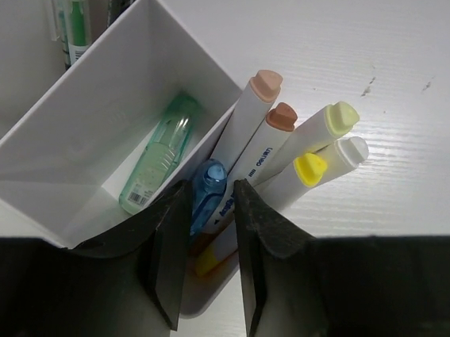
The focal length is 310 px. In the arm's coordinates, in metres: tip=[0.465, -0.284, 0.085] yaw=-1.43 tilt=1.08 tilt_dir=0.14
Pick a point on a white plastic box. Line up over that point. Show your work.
White plastic box: pixel (60, 166)
Spot straight below the gripper: (210, 184)
Gap right in the picture ≈ -0.072 m
Gap up in the picture ≈ 0.009 m
Picture right, in the arm's axes = (cos(yaw), sin(yaw)) = (cos(-1.43), sin(-1.43)) = (0.140, -0.990)
Picture up, in the arm's axes = (-sin(yaw), cos(yaw)) = (0.990, 0.140)
Move = gap right · picture right + gap up · picture up = -0.072 · (0.140, -0.990) + 0.009 · (0.990, 0.140) = (-0.001, 0.073) m
Target = tip + move = (0.465, -0.284) + (-0.001, 0.073) = (0.464, -0.211) m
Distance to move = √((-0.001)² + 0.073²) = 0.073 m
Lined up to begin with (within 0.02 m)? 0.073 ≥ 0.02, so no
